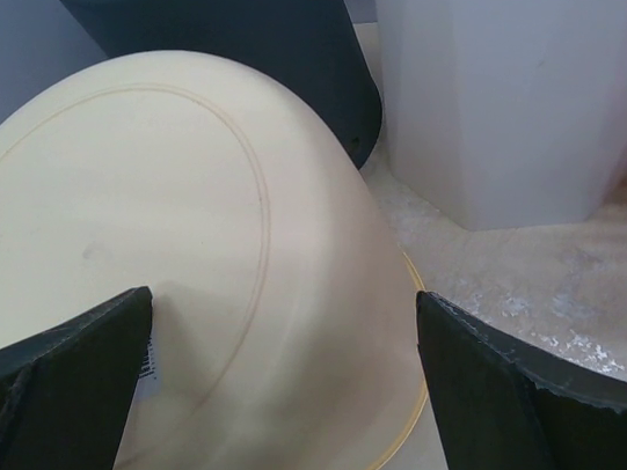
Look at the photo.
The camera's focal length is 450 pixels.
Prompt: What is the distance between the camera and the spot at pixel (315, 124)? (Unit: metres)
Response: 0.158 metres

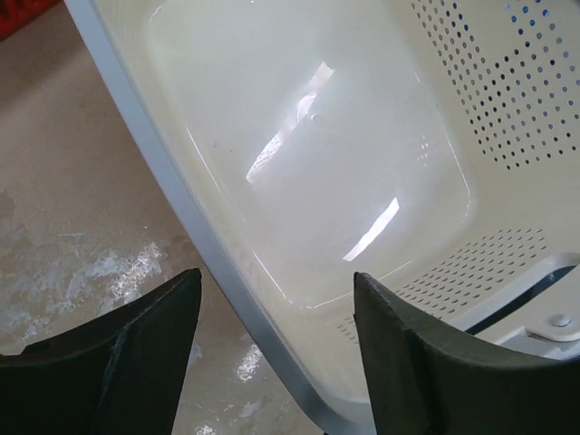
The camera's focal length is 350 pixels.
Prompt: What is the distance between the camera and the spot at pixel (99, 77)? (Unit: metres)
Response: 0.326 metres

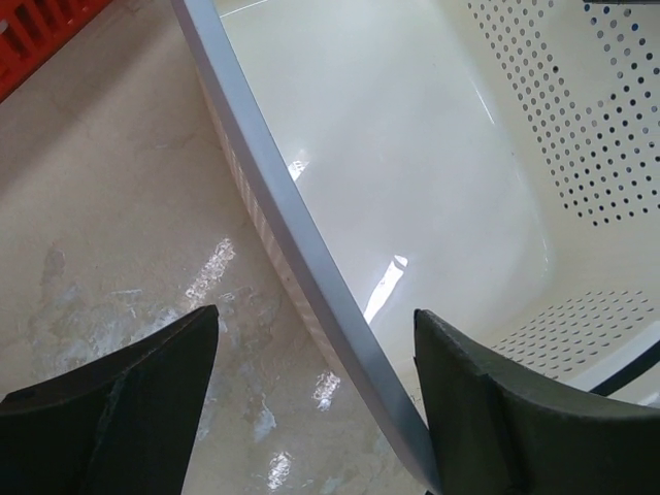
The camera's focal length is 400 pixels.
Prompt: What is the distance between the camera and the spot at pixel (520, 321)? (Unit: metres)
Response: 0.345 metres

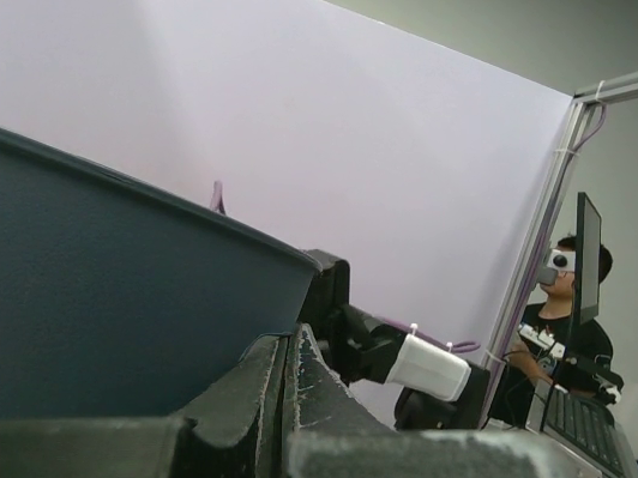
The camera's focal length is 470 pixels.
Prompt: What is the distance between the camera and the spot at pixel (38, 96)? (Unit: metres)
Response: 0.751 metres

